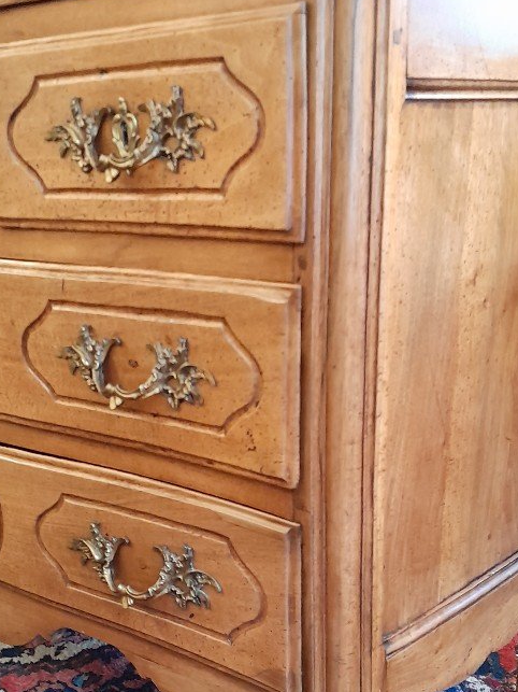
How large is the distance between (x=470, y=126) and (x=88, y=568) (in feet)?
2.15

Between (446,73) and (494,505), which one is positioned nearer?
(446,73)

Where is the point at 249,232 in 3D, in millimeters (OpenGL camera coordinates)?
(-9, 104, -934)

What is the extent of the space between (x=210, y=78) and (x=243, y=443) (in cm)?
35

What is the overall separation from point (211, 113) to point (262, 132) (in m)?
0.06

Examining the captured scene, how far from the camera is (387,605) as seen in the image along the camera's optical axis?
101 centimetres

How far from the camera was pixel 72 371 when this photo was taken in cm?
112

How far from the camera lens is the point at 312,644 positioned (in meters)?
0.98

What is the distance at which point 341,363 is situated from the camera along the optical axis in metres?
0.91

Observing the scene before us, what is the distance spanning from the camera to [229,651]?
3.43 feet

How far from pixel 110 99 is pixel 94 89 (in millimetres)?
25

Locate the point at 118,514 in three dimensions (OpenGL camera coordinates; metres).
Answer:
(-0.16, -0.19, -1.12)

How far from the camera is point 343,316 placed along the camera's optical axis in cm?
90

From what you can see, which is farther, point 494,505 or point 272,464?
point 494,505

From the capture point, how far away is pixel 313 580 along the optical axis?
964mm

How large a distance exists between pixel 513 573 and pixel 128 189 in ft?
2.15

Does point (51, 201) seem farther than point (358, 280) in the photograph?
Yes

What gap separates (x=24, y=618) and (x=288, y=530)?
51 cm

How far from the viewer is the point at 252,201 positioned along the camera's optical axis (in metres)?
0.92

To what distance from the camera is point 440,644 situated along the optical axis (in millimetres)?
1096

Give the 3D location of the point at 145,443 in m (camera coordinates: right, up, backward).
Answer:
(-0.12, -0.11, -1.08)
